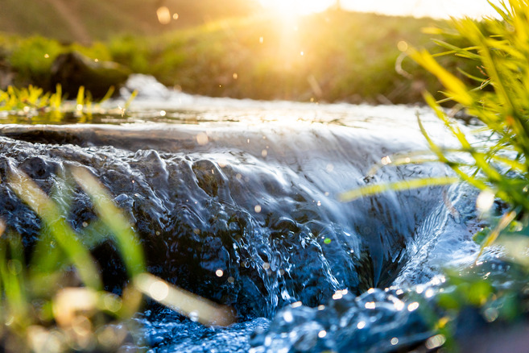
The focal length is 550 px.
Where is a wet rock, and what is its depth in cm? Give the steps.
Location: (86, 74)
Edges: (51, 70), (126, 79)
Size in the image = √((126 − 51)² + (79 − 70)²) = 76 px
Actual size ≈ 22.0 cm
Depth = focal length × actual size / size in the image = 550 × 22.0 / 76 = 159.2 cm
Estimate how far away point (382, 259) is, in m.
0.658
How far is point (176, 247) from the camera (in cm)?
62.4
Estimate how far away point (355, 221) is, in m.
0.675
